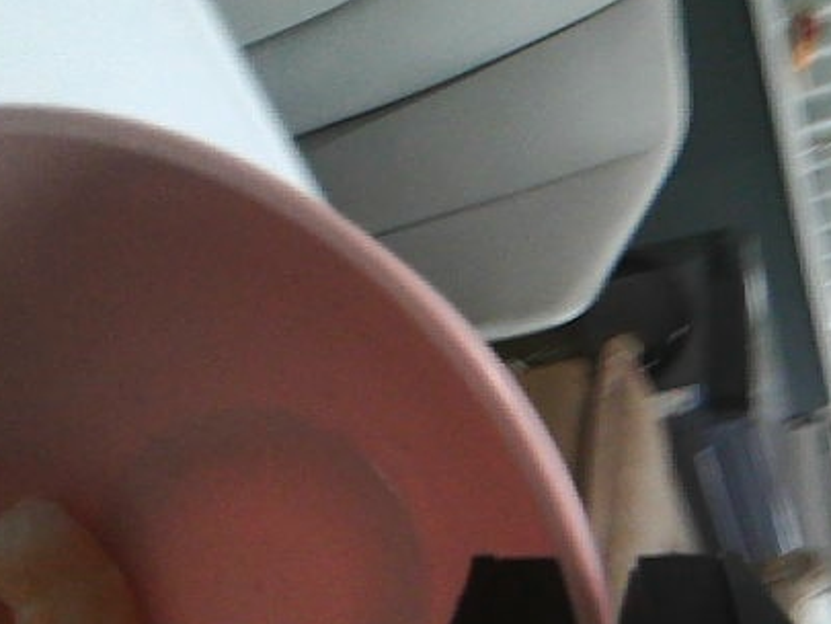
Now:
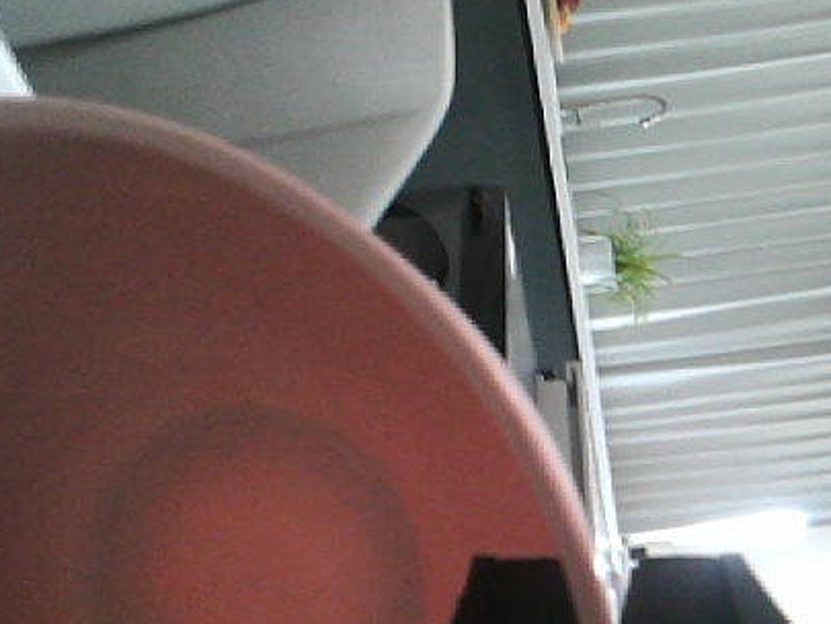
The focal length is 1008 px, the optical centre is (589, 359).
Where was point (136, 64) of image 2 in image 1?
[395, 132]
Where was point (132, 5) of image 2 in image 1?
[389, 78]
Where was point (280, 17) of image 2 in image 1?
[517, 73]
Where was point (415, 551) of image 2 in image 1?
moved
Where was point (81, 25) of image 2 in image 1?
[347, 101]
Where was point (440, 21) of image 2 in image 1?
[667, 59]
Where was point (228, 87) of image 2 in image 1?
[474, 144]
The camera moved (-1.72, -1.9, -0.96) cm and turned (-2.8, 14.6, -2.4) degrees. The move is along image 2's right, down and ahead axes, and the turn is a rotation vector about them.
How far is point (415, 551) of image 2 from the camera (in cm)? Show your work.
Same point in image 1: it moved, so can't triangulate
Depth by eye ≈ 15.2 cm
